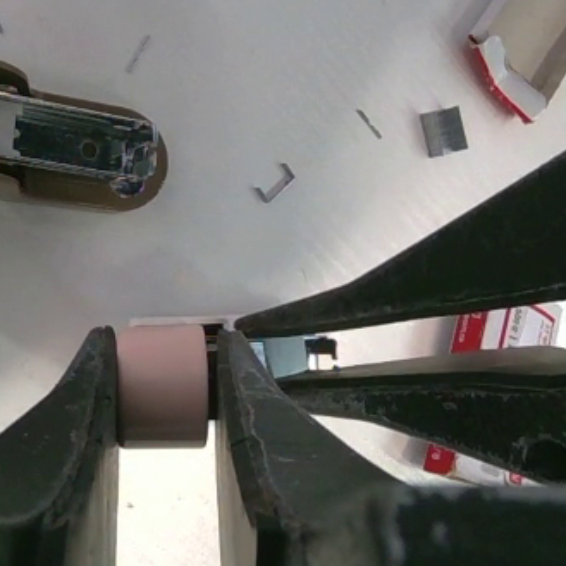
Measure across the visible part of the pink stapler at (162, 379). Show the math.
Physical size ≈ 2.0 cm
Edge pixels: (162, 326), (162, 446)
Apparent size = 446 − 326 = 120 px
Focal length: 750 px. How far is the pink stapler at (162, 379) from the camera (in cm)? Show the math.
Depth = focal length × physical size / apparent size = 750 × 2.0 / 120 = 12.5 cm
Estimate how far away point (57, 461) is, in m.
0.084
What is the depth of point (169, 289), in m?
0.204
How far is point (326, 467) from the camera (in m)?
0.080
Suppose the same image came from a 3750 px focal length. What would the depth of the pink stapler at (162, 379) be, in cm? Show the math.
Depth = focal length × physical size / apparent size = 3750 × 2.0 / 120 = 62.5 cm
